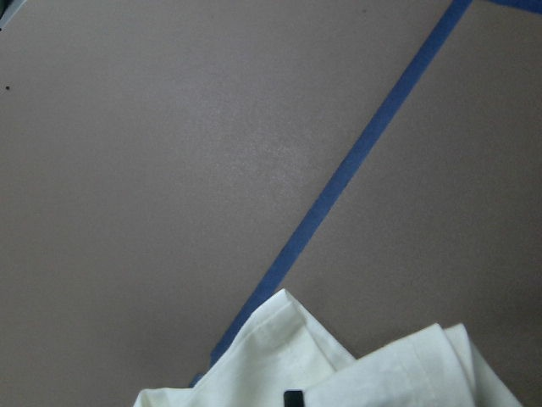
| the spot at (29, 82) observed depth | 0.356m |
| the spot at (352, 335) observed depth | 0.188m |
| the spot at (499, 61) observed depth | 0.210m |
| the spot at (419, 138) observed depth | 0.211m |
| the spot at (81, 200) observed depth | 0.282m |
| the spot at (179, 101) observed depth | 0.283m |
